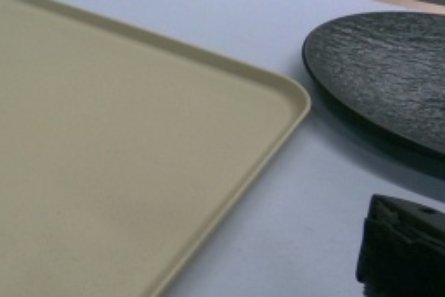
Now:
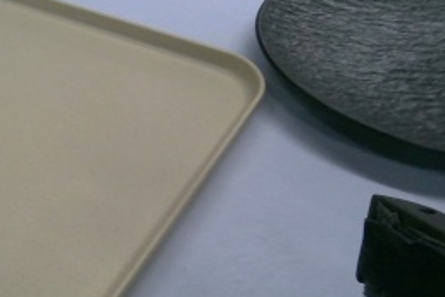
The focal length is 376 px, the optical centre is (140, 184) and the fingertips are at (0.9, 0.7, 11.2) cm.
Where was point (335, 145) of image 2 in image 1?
[373, 158]
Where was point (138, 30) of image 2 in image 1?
[195, 50]
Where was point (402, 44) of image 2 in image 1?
[436, 78]
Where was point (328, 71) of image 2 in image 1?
[368, 96]
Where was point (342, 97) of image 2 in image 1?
[382, 117]
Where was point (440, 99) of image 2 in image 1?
out of view
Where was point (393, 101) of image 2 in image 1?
[429, 124]
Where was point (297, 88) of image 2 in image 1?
[342, 106]
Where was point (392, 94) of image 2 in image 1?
[427, 119]
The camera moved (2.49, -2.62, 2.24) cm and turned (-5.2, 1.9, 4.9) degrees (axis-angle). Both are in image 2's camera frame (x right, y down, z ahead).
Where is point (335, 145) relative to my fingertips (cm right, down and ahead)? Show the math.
In image 1: (373, 158)
Lens distortion: small
With the camera's turn undone = (373, 158) rotated by (5.2, -1.9, -4.9) degrees = (354, 105)
Disparity in y = 105 - 145 = -40 px
Pixels from centre = 105 - 184 = -79 px
Depth = (focal length * move down - pixels from centre * move ahead) / disparity = (376 * (-2.62) - (-79) * 2.24) / (-40) = (-985.12 - (-176.96)) / (-40) = -808.16 / (-40) = 20.2 cm
Right of the camera = (x - centre x) * depth / focal length = (335 - 140) * 20.2 / 376 = 10.5 cm
Down from the camera = (y - centre y) * depth / focal length = (145 - 184) * 20.2 / 376 = -2.1 cm
Offset = (right, down, depth) - fingertips = (10.5, -2.1, 20.2) - (0.9, 0.7, 11.2) = (9.6, -2.8, 9.0) cm
Is that point where the fingertips would close? no
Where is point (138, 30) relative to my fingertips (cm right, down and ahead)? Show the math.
In image 1: (195, 50)
Lens distortion: small
With the camera's turn undone = (195, 50) rotated by (5.2, -1.9, -4.9) degrees = (171, 7)
Disparity in x = 171 - 138 = 33 px
Pixels from centre = 171 - 140 = 31 px
Depth = (focal length * move right - pixels from centre * move ahead) / disparity = (376 * 2.49 - 31 * 2.24) / 33 = (936.24 - 69.44) / 33 = 866.8 / 33 = 26.3 cm
Right of the camera = (x - centre x) * depth / focal length = (138 - 140) * 26.3 / 376 = -0.1 cm
Down from the camera = (y - centre y) * depth / focal length = (30 - 184) * 26.3 / 376 = -10.8 cm
Offset = (right, down, depth) - fingertips = (-0.1, -10.8, 26.3) - (0.9, 0.7, 11.2) = (-1.0, -11.5, 15.1) cm
Is that point where the fingertips would close? no
